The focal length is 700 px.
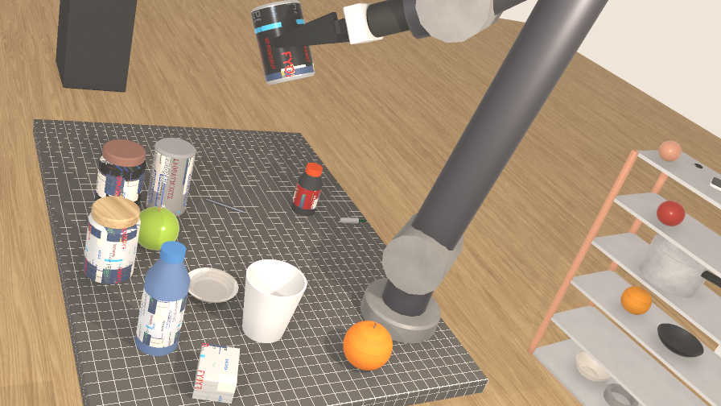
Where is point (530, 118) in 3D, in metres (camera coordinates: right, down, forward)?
(0.220, -0.110, 0.908)

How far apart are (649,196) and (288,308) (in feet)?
4.801

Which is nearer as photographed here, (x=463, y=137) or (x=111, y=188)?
(x=463, y=137)

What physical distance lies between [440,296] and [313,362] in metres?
1.446

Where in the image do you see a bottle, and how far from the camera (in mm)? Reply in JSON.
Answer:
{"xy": [163, 302], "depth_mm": 868}

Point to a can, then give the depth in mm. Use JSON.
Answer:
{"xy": [170, 175], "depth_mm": 1138}

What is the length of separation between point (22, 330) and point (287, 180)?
0.848 m

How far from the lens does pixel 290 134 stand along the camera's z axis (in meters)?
1.602

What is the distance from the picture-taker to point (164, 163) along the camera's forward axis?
112.8 cm

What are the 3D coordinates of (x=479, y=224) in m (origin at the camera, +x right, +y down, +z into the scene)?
(0.494, 0.089, 2.918)

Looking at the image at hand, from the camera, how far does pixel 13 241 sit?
2.016 metres

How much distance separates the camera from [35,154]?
7.988 feet

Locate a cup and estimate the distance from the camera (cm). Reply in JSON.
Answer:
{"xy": [268, 308], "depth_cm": 94.6}

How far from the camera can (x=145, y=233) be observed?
3.481 feet

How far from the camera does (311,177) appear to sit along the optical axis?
1281 millimetres

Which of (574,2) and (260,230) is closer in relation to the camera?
(574,2)

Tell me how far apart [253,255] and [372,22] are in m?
0.438

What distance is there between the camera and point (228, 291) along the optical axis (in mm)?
1055

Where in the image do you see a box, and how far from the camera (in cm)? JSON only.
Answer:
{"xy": [216, 373], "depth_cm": 86.7}

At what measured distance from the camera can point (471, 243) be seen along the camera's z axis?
2.758m

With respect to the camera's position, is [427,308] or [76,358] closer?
[76,358]
